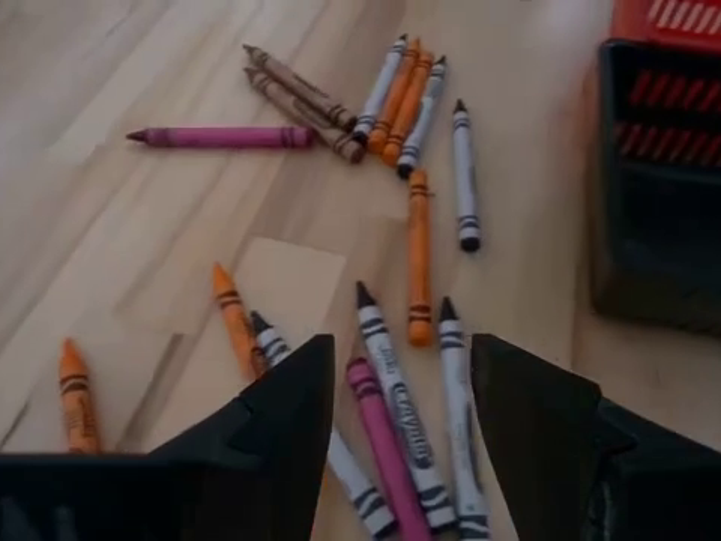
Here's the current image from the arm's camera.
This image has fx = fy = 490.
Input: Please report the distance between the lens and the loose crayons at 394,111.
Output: Somewhere near 0.243 m.
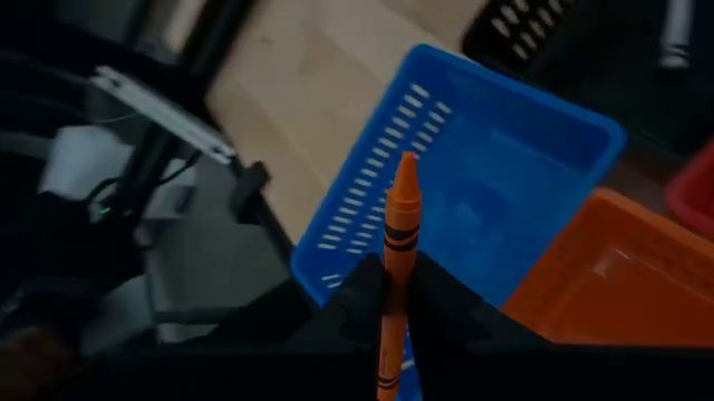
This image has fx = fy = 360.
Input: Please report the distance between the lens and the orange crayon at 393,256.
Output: Somewhere near 0.087 m.
